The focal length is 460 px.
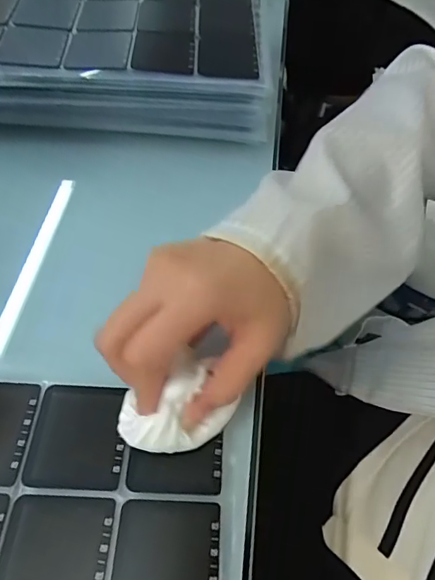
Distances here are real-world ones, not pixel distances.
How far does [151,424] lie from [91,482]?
0.150 feet

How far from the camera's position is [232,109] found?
0.373 m

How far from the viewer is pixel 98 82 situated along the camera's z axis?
1.198ft

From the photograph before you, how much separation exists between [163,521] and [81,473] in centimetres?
5.0

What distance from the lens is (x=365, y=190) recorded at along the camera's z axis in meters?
0.279

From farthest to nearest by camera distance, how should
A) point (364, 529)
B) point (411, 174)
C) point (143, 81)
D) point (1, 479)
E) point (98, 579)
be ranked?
1. point (143, 81)
2. point (364, 529)
3. point (411, 174)
4. point (1, 479)
5. point (98, 579)

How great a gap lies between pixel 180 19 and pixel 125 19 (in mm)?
47

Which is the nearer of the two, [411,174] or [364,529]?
[411,174]

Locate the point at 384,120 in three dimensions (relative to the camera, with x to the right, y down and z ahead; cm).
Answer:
(10.6, -10.8, 29.1)

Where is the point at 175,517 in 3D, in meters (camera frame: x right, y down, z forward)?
(-0.021, 0.114, 0.232)

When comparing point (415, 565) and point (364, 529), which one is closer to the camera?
point (415, 565)

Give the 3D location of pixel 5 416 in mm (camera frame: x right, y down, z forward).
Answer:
(-116, 70, 257)

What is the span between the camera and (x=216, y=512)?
0.233m

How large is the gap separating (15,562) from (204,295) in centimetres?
15.3

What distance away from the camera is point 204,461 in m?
0.247

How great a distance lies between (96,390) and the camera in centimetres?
26.8

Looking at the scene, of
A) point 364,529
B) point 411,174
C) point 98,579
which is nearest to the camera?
point 98,579

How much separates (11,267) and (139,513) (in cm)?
41.6

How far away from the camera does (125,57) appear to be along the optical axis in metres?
0.378

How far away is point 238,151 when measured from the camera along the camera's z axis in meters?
0.401

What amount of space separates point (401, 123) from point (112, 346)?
0.222 m

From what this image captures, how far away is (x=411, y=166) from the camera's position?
0.283m

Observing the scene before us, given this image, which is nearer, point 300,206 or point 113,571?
point 113,571
